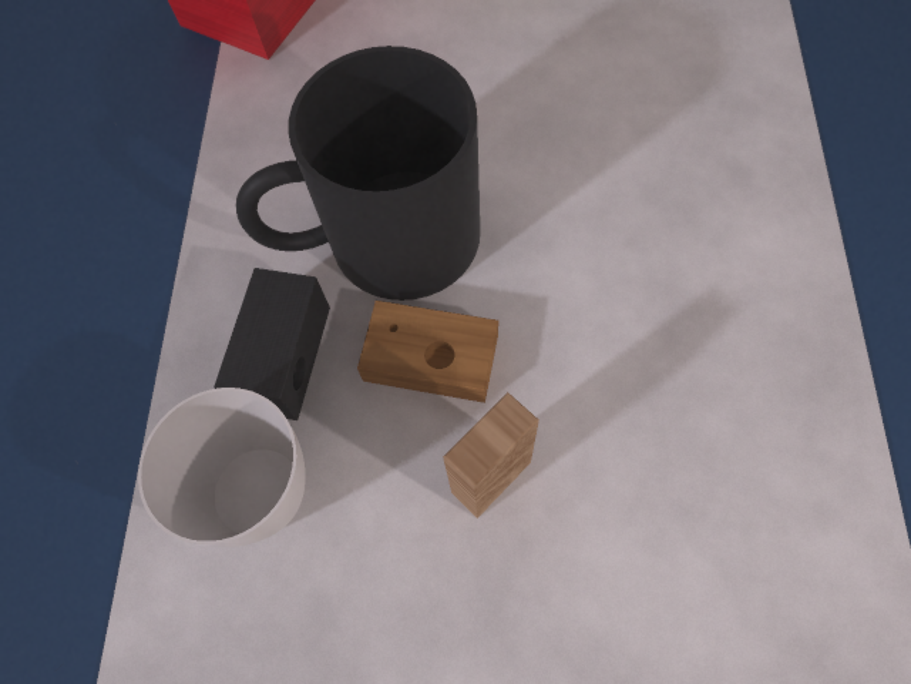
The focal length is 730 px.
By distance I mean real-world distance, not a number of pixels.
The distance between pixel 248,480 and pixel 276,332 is 7.3 centimetres.
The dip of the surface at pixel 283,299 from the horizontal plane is 0 degrees.
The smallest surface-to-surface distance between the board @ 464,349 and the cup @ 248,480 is 4.7 centimetres.
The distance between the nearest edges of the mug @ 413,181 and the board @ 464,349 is 1.0 centimetres.
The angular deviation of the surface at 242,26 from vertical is 0 degrees.
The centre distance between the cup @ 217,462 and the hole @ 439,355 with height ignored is 10.9 centimetres.
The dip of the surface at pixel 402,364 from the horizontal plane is 0 degrees.
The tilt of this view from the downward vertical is 24 degrees.
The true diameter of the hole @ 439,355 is 1.5 centimetres.
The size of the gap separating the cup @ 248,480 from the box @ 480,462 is 6.0 centimetres.
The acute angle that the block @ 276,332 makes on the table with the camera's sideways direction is 79 degrees.
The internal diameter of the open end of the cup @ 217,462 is 6.3 centimetres.
